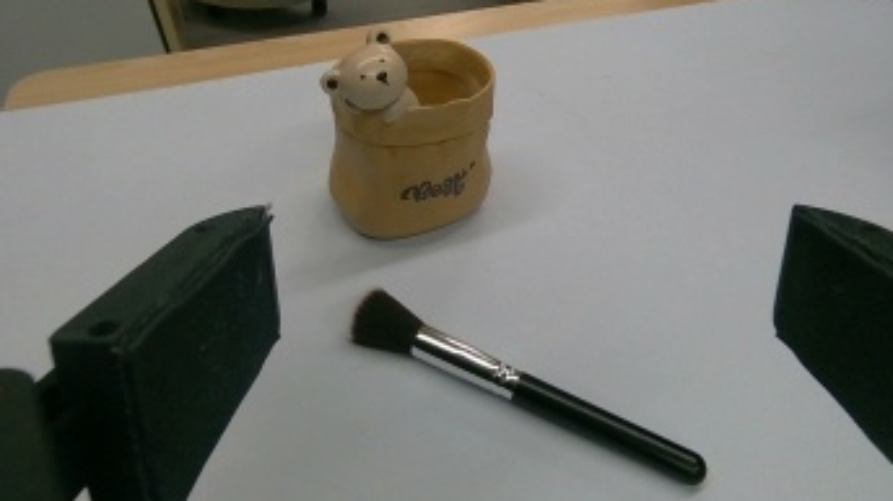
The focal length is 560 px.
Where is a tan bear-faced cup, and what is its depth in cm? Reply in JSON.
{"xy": [414, 146], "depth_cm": 25.0}
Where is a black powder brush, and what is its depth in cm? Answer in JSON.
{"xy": [528, 385], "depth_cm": 21.8}
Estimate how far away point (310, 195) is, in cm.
31.0
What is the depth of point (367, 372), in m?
0.230
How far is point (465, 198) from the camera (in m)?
0.284
